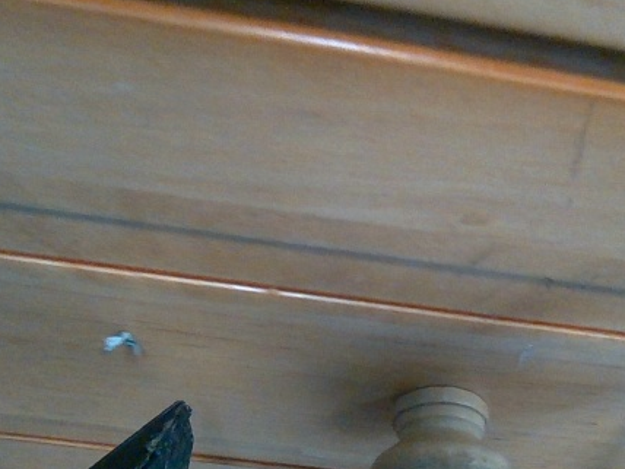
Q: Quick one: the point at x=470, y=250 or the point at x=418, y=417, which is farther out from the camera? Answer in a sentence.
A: My answer is the point at x=418, y=417.
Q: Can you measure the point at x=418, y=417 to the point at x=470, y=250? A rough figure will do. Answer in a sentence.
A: I get 4 centimetres.
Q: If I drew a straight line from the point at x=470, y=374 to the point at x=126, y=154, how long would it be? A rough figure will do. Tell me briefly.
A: Best guess: 6 centimetres.
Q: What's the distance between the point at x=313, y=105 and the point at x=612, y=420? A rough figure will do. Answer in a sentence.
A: My estimate is 8 centimetres.
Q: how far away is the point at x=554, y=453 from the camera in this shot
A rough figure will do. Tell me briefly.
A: 11 centimetres from the camera.
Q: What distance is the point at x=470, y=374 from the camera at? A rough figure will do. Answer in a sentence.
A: That's 9 centimetres.
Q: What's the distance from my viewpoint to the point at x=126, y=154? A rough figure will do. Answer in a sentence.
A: I'd estimate 7 centimetres.
